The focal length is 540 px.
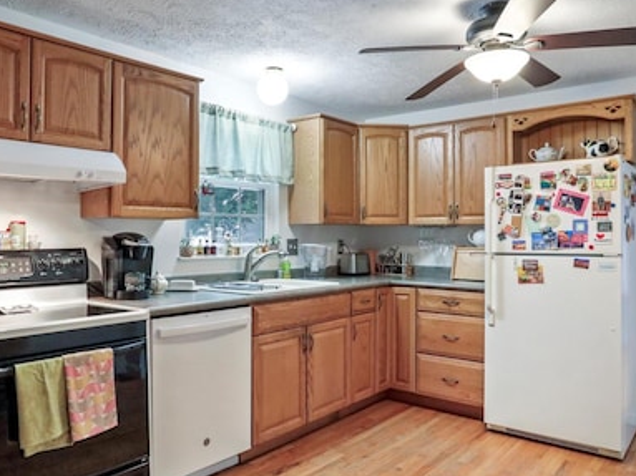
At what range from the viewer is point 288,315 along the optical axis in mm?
3048

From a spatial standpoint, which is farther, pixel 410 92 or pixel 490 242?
pixel 410 92

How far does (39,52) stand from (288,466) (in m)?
2.35

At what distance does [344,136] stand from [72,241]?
223 cm

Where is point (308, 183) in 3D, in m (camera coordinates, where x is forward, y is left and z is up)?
(4.03, 0.08, 0.41)

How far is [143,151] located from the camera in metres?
2.75

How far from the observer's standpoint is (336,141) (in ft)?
13.5

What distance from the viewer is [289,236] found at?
4.14m

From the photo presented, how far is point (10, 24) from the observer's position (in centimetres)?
237

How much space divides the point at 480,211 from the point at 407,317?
93 cm

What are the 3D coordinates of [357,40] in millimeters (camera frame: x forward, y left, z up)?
(2932, -213, 1073)

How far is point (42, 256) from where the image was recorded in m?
2.55

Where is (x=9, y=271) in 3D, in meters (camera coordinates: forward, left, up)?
(2.42, 1.42, -0.15)

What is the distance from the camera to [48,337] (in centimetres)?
197

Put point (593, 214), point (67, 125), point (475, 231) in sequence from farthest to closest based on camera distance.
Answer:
point (475, 231), point (593, 214), point (67, 125)

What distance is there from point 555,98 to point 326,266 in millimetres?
2089

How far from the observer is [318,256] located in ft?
14.0

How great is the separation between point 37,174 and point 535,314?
9.00 ft

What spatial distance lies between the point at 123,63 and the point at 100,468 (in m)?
1.87

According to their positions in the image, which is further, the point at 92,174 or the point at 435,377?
the point at 435,377

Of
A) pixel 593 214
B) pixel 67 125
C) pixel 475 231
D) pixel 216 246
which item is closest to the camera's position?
pixel 67 125

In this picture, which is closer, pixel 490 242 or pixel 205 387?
pixel 205 387

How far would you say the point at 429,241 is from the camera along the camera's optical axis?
4.48 metres
